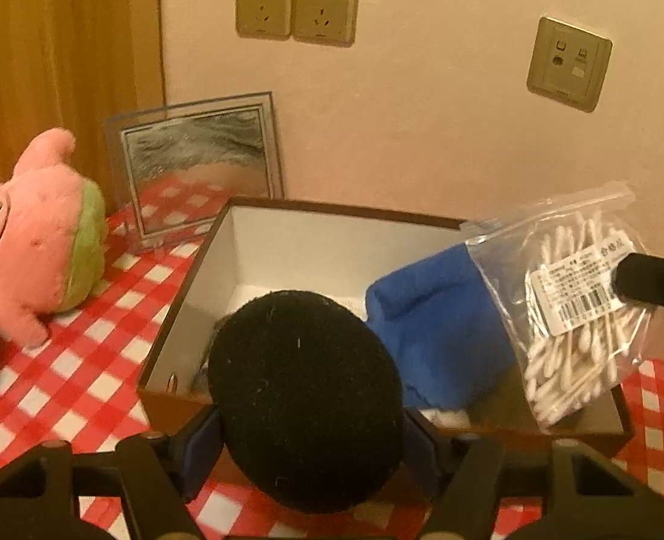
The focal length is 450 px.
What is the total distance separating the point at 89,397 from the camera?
14.37 inches

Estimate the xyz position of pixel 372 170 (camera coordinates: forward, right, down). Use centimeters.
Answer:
(58.7, 5.4, -13.2)

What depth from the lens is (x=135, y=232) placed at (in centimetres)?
52.1

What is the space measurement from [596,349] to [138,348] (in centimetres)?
40.4

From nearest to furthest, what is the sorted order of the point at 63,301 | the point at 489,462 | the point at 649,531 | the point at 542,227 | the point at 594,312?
the point at 649,531 → the point at 489,462 → the point at 594,312 → the point at 542,227 → the point at 63,301

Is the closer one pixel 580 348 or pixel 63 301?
pixel 580 348

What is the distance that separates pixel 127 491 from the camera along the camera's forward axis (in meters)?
0.068

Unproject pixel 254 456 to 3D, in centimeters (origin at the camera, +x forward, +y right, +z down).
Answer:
(13.1, -2.4, 5.8)

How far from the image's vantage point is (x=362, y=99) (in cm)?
53.8

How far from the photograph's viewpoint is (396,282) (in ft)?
1.360

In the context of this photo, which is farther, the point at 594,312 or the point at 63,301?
the point at 63,301

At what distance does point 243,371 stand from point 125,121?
452 mm

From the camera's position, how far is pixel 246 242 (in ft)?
1.541

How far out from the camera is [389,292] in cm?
41.1

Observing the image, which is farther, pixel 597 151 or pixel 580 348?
pixel 597 151

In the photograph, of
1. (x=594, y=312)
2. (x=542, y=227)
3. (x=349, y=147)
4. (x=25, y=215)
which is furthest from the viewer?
(x=349, y=147)

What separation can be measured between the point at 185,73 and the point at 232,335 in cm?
59.3

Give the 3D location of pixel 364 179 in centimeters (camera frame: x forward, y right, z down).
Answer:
(60.0, 4.3, -12.2)

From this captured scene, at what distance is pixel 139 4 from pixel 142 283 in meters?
0.400

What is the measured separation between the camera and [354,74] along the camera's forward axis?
0.524 metres

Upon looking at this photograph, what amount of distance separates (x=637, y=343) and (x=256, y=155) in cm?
50.4

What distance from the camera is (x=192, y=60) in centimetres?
59.5

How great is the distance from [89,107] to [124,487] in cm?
58.4
